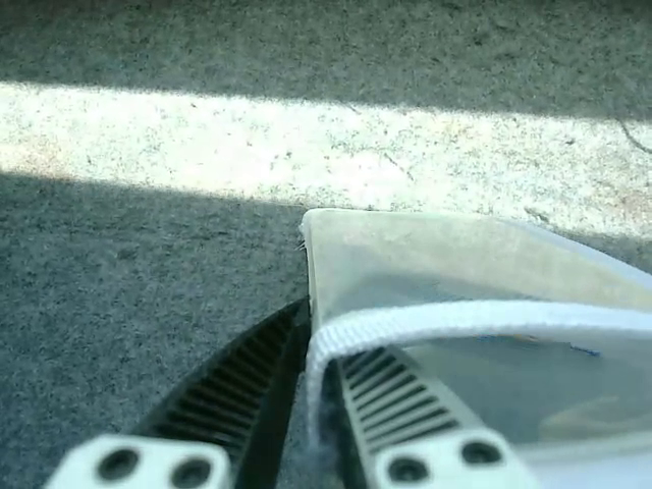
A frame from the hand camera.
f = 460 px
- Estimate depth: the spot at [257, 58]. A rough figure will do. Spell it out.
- thirty-two centimetres
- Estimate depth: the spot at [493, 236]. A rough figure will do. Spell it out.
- twenty-eight centimetres
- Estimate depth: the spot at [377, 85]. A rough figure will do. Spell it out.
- thirty-two centimetres
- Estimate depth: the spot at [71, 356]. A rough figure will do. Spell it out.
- twenty-seven centimetres
